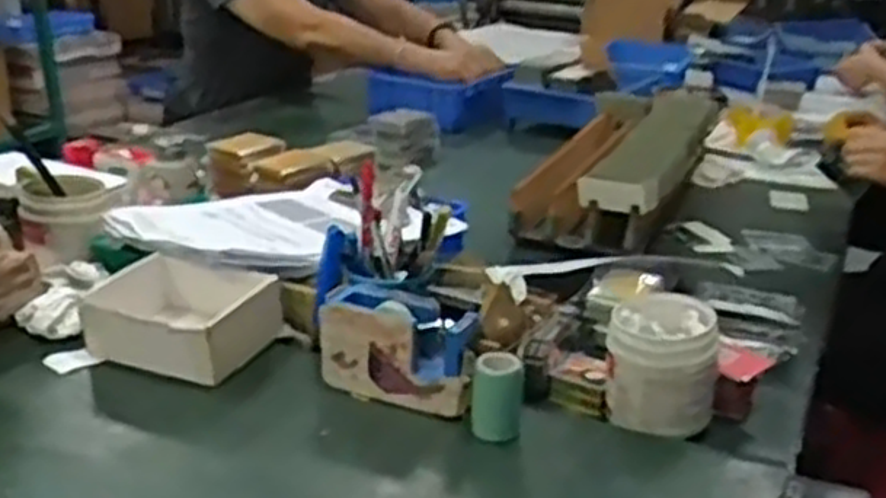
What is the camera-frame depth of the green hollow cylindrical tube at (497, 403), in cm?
82.5
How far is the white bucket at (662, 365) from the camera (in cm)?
89.9
